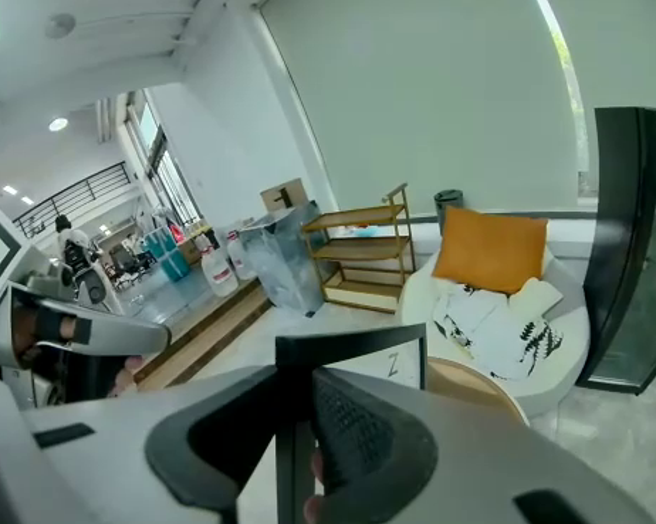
Distance of the spot at (199,328) from the lens, in m? A rough figure will do. Around 1.7m.
In this picture, how far from the camera is the spot at (462,243), in m? A rough figure will do. It's 1.0m away.
Tell me which of the spot at (114,210) and the spot at (395,169) sits nearer to the lens. The spot at (395,169), by the look of it.
Give me the range from the camera to the spot at (269,239). (in m) A rough figure will do. Looks like 1.4m.
